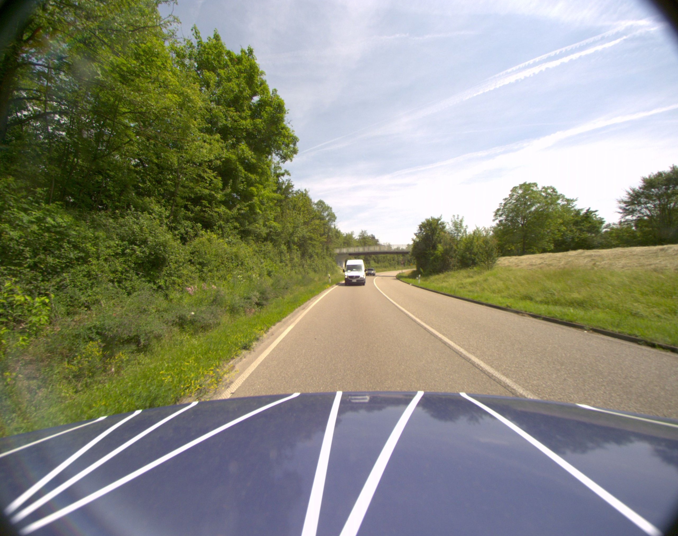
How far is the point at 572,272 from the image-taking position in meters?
11.7

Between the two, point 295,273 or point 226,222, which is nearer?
point 226,222

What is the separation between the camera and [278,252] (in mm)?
20660

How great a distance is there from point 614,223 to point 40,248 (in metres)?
57.5

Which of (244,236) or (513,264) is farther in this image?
(513,264)

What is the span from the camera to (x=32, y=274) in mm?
4244

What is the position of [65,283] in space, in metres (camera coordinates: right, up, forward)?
(-5.33, -0.31, 4.69)

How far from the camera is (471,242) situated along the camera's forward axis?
82.2 ft

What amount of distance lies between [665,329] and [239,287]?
40.9 ft

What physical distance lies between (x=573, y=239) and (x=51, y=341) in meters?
54.9

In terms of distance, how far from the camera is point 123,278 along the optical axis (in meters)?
6.20

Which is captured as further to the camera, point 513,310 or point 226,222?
point 226,222

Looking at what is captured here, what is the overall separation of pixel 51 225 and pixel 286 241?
21.2 meters

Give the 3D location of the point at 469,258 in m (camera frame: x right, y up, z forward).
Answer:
(13.98, 1.03, 25.68)

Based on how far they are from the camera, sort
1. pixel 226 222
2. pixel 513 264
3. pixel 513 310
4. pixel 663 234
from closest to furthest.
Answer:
pixel 513 310
pixel 226 222
pixel 513 264
pixel 663 234

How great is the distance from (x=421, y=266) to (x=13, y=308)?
42.8 metres

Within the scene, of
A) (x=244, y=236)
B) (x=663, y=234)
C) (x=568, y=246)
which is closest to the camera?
(x=244, y=236)

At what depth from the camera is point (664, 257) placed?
1110cm

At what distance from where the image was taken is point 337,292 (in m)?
17.4

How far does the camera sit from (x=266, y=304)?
411 inches

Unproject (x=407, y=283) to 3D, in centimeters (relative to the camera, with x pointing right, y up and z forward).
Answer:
(775, -171, 2723)

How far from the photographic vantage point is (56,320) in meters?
4.17

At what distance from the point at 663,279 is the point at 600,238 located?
40545 mm
